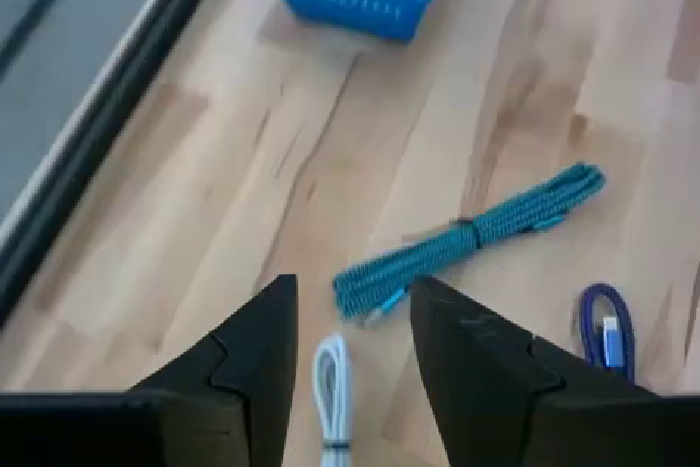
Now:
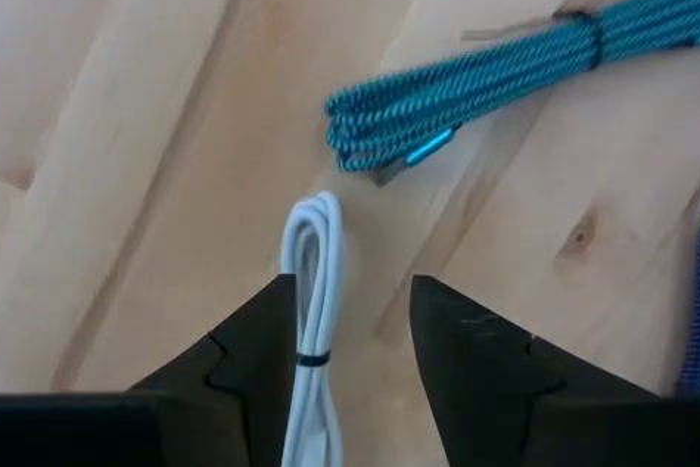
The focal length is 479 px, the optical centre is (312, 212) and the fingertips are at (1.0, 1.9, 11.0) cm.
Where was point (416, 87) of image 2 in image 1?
[383, 265]
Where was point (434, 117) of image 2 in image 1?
[395, 279]
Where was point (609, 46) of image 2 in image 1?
[484, 235]
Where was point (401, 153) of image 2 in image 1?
[378, 304]
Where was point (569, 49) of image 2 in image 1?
[463, 238]
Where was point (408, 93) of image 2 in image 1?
[379, 268]
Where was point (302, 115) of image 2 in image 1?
[320, 297]
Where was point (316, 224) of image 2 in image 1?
[332, 353]
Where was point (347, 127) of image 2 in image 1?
[346, 291]
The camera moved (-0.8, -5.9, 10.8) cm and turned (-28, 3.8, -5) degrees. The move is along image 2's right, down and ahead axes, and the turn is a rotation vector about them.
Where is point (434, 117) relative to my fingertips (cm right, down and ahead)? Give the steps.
Match in image 1: (395, 279)
Lens distortion: small
Corrected for the turn = (395, 279) rotated by (28, -3.8, 5) degrees = (370, 44)
Shift in y = 44 − 117 = -73 px
Pixels from centre = 44 − 212 = -168 px
Depth = (focal length × move down − pixels from centre × move ahead) ÷ shift = (479 × (-5.9) − (-168) × 10.8) ÷ (-73) = (-2826.1 − (-1814.4)) ÷ (-73) = -1011.7 ÷ (-73) = 13.9 cm
Right of the camera = (x − centre x) × depth ÷ focal length = (434 − 312) × 13.9 ÷ 479 = 3.5 cm
Down from the camera = (y − centre y) × depth ÷ focal length = (117 − 212) × 13.9 ÷ 479 = -2.8 cm
Offset = (right, down, depth) − fingertips = (3.5, -2.8, 13.9) − (1.0, 1.9, 11.0) = (2.5, -4.7, 2.9) cm
Between the fingers? no
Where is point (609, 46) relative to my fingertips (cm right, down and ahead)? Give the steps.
Match in image 1: (484, 235)
Lens distortion: small
Corrected for the turn = (484, 235) rotated by (28, -3.8, 5) degrees = (471, 4)
Shift in x = 471 − 609 = -138 px
Pixels from centre = 471 − 312 = 159 px
Depth = (focal length × move right − pixels from centre × move ahead) ÷ shift = (479 × (-0.8) − 159 × 10.8) ÷ (-138) = (-383.2 − 1717.2) ÷ (-138) = -2100.4 ÷ (-138) = 15.2 cm
Right of the camera = (x − centre x) × depth ÷ focal length = (609 − 312) × 15.2 ÷ 479 = 9.4 cm
Down from the camera = (y − centre y) × depth ÷ focal length = (46 − 212) × 15.2 ÷ 479 = -5.3 cm
Offset = (right, down, depth) − fingertips = (9.4, -5.3, 15.2) − (1.0, 1.9, 11.0) = (8.4, -7.2, 4.2) cm
Between the fingers? no
